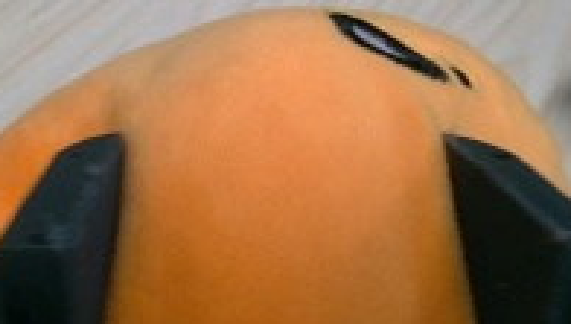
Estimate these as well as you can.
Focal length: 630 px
viewer distance to point (307, 164): 8.7 cm
estimated depth of point (362, 287): 8.6 cm
more distant: point (295, 138) or point (36, 313): point (295, 138)
foreground pick, point (351, 167) vs point (528, 16): point (351, 167)
